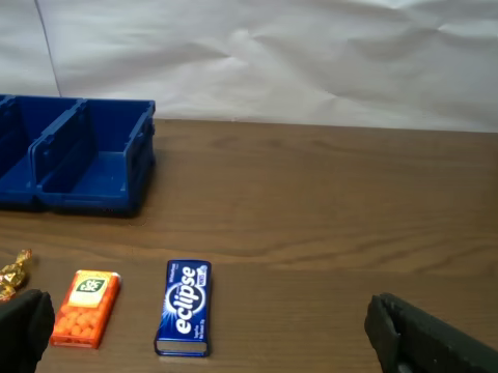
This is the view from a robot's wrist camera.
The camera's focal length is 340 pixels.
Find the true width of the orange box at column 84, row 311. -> 0.039 m
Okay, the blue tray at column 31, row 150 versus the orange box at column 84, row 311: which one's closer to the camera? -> the orange box
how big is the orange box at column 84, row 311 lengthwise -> 0.061 m
